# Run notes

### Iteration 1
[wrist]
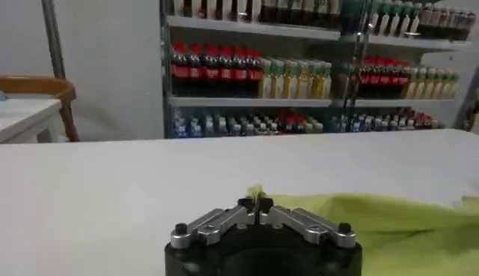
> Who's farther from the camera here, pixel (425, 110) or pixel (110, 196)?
pixel (425, 110)

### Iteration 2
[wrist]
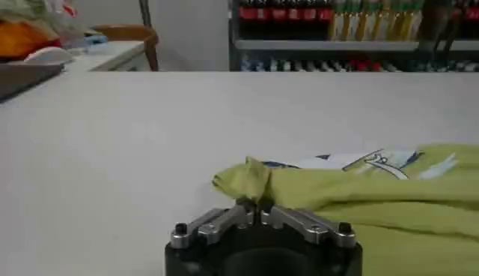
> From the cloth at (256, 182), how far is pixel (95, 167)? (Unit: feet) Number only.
0.6
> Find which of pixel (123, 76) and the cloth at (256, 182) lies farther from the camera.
pixel (123, 76)
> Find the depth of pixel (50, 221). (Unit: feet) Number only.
0.7
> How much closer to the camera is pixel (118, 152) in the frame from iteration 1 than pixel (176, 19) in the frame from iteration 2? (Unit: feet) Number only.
4.2
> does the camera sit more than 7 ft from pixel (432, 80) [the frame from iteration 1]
no

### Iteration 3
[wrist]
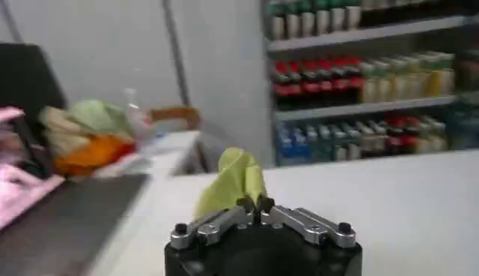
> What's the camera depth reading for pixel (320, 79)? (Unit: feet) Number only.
4.2
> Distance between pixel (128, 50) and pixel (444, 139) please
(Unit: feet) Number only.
7.0
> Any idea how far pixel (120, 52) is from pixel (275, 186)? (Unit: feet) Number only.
5.9
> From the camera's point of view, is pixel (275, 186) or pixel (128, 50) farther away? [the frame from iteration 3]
pixel (128, 50)
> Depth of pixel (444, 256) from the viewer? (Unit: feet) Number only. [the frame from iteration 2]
0.6
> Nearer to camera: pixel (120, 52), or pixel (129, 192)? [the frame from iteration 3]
pixel (129, 192)
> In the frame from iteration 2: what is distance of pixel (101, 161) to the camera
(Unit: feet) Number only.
1.0
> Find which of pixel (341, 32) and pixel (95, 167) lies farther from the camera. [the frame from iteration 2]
pixel (341, 32)
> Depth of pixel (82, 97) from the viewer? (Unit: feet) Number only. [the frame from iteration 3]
6.6
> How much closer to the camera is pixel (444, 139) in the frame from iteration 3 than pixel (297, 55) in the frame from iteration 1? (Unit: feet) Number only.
1.1
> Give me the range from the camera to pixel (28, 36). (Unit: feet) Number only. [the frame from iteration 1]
4.7
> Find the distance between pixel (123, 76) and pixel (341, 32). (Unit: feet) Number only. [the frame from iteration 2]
3.5
